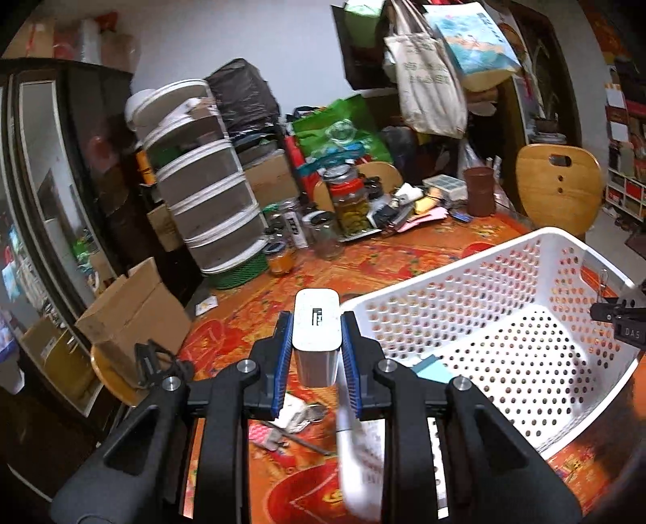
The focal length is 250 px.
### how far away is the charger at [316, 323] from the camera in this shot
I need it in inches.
I'd estimate 4.4 inches.

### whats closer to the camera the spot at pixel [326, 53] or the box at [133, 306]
The box at [133, 306] sits closer.

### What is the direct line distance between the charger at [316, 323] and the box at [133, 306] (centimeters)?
Straight line: 47.4 centimeters.

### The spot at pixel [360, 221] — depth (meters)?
0.653 meters, roughly.

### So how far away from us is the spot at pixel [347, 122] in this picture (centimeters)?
100.9 centimeters, roughly.

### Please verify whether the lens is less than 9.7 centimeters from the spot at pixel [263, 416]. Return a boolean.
True

